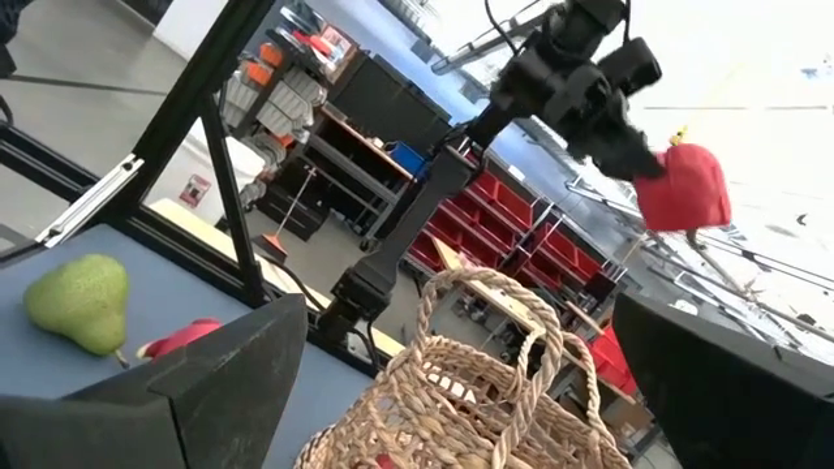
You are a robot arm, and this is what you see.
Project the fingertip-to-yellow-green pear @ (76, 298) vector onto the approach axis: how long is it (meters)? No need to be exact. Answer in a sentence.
The approach-axis offset between the TCP and the yellow-green pear @ (76, 298) is 0.23 meters.
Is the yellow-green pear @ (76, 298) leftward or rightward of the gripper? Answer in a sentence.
To bring the tool in line with the yellow-green pear @ (76, 298), nudge it left.
